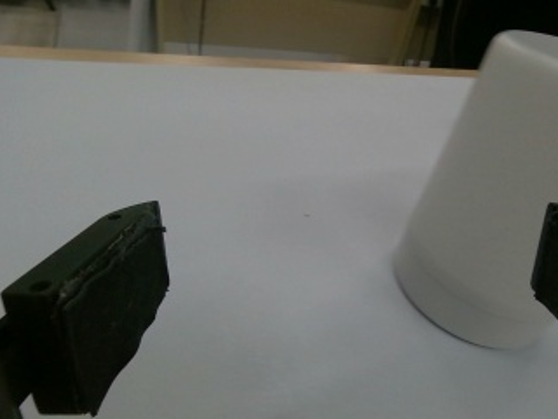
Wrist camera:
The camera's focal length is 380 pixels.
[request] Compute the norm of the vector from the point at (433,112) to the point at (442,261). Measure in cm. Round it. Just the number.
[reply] 28
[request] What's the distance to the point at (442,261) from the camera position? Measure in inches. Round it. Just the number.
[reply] 7
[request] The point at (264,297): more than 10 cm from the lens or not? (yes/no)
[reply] yes
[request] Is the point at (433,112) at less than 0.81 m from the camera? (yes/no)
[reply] yes
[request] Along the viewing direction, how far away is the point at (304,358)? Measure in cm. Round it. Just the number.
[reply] 16
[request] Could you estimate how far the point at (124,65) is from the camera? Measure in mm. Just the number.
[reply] 368
